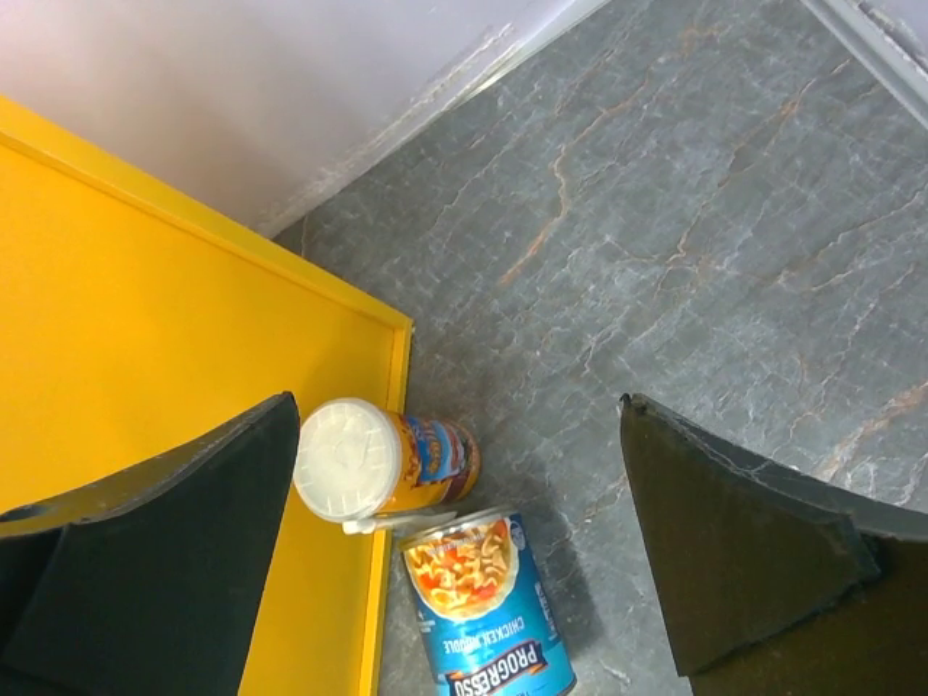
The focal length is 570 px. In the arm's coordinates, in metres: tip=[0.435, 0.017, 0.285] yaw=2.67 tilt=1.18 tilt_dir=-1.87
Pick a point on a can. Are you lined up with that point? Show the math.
Can: pixel (487, 631)
Going straight down, the gripper lands at: (604, 467)
Offset right in the picture ≈ -0.060 m
Offset up in the picture ≈ -0.094 m
Picture right, in the arm's axes = (cos(yaw), sin(yaw)) = (cos(2.67), sin(2.67)) = (-0.891, 0.454)
Picture up, in the arm's axes = (-sin(yaw), cos(yaw)) = (-0.454, -0.891)
Move = offset right × picture right + offset up × picture up = -0.060 × (-0.891, 0.454) + (-0.094) × (-0.454, -0.891) = (0.096, 0.057) m
New position = tip + move = (0.435, 0.017) + (0.096, 0.057) = (0.531, 0.074) m
Distance to move = √(0.096² + 0.057²) = 0.112 m
Lined up (within 0.02 m)? 0.112 ≥ 0.02, so no
